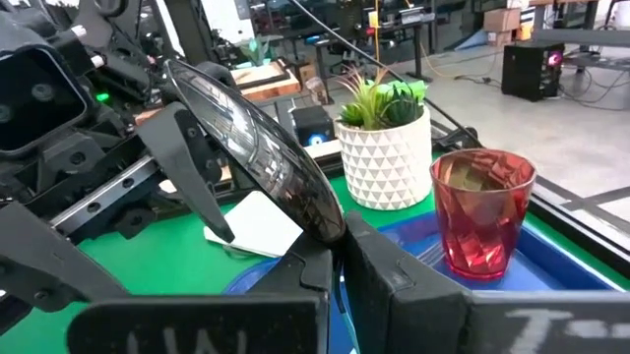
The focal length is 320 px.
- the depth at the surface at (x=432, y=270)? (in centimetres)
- Estimated at 6.6 cm.
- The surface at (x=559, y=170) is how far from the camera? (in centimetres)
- 183.4 cm from the camera.
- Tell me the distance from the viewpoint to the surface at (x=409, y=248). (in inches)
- Its depth is about 15.3 in.
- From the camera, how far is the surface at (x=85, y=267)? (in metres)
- The surface at (x=85, y=267) sits about 0.128 m away.
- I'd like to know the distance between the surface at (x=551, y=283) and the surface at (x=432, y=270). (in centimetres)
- Approximately 32.4 cm.
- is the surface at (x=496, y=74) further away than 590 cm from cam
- No
